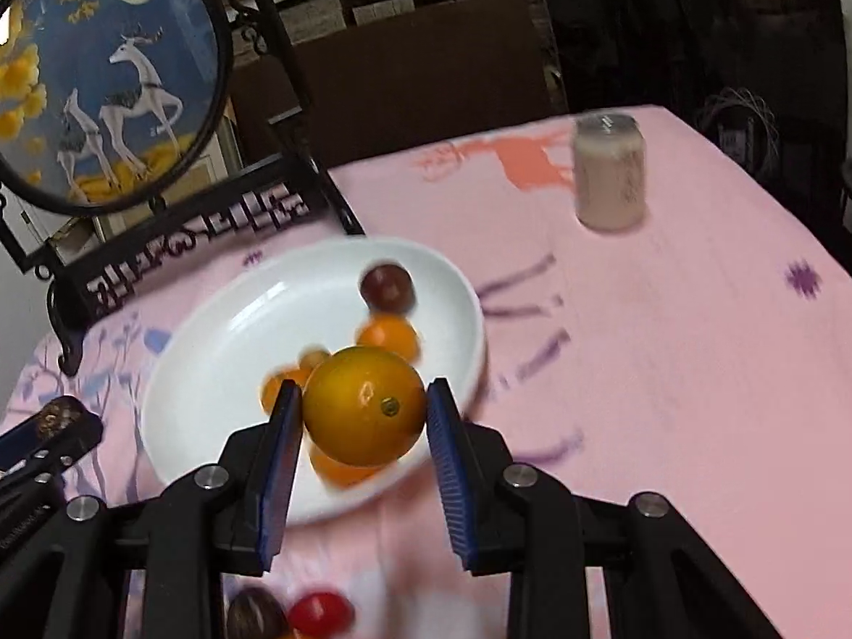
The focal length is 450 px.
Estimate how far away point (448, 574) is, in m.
0.18
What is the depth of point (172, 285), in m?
0.50
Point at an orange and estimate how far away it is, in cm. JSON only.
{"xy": [364, 406], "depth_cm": 11.2}
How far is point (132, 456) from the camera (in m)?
0.30
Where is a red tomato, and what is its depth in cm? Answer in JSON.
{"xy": [319, 612], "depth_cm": 16.5}
